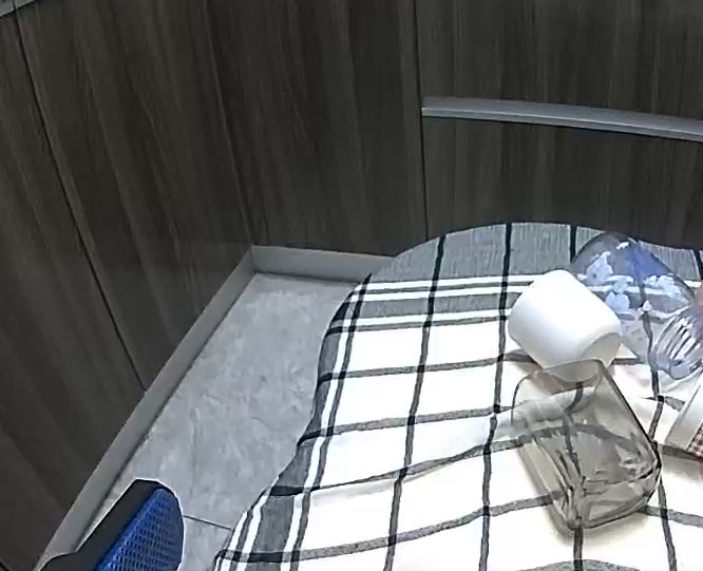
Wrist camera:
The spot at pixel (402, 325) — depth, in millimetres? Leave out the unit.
544

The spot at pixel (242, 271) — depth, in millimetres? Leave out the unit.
1398

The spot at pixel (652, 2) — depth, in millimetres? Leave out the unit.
846

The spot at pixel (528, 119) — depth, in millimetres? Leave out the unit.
1036

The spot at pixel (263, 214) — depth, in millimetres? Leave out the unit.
1360

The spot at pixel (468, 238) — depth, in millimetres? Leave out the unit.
639

